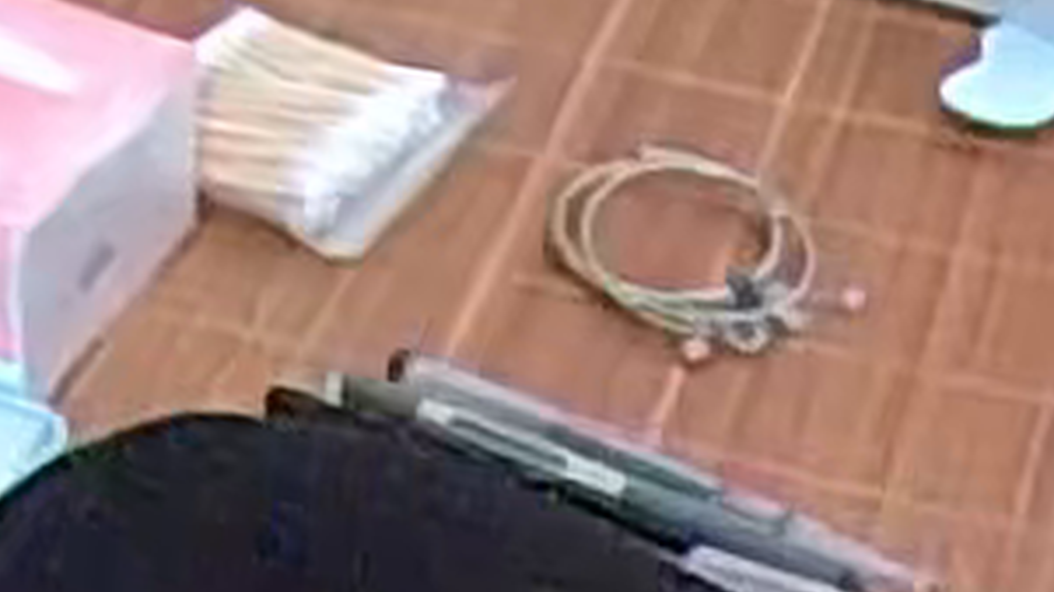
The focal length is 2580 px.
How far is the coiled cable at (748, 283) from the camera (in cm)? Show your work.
Opposite edges: (549, 252), (819, 255)
True span ≈ 7.5 cm
Span in pixels = sqrt((819 - 549)^2 + (255 - 252)^2) = 270 px
Distance = focal length * true span / span in pixels = 2580 * 7.5 / 270 = 71.7 cm
